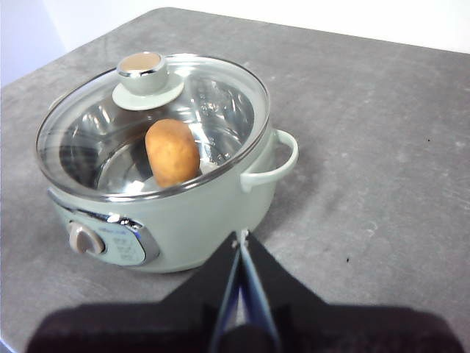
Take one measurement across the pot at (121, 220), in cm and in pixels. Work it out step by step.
Physical span ≈ 23.1 cm
Edge pixels: (62, 223), (267, 97)
Span in the image = √((267 − 62)² + (223 − 97)²) = 241 px
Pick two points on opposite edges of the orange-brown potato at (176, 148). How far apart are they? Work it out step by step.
Physical span ≈ 5.3 cm
Edge pixels: (148, 158), (195, 143)
Span in the image = √((195 − 148)² + (158 − 143)²) = 49 px
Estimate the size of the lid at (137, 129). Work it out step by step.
Physical span ≈ 22.8 cm
Edge pixels: (37, 141), (267, 114)
Span in the image = √((267 − 37)² + (141 − 114)²) = 232 px
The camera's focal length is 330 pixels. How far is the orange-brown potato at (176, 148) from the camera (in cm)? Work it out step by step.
Depth = focal length × physical span / span in the image = 330 × 5.3 / 49 = 35.7 cm
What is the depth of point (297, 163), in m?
0.466
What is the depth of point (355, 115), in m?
0.526
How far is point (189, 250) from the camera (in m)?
0.319
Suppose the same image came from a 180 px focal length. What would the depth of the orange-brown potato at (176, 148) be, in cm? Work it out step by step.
Depth = focal length × physical span / span in the image = 180 × 5.3 / 49 = 19.5 cm
